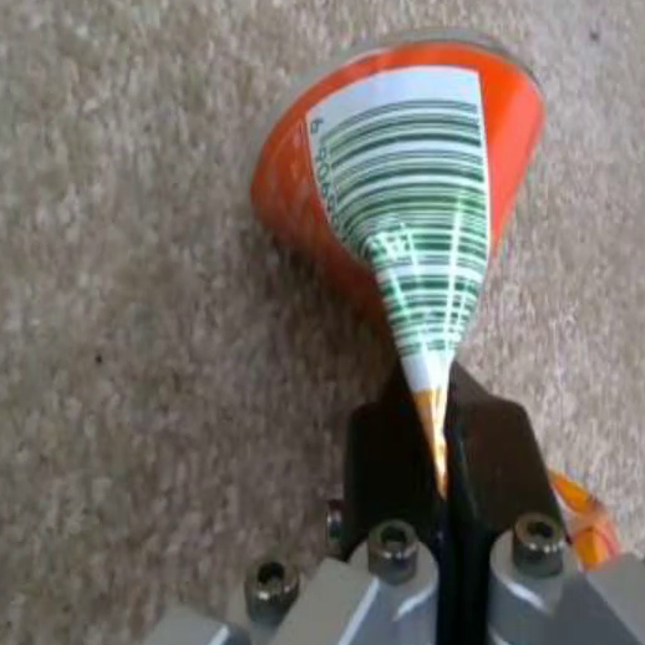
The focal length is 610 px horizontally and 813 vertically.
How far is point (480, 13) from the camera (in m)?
0.230
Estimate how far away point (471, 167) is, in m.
0.115
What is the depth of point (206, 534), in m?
0.113
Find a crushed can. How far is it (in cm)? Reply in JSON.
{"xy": [417, 194], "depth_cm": 11.3}
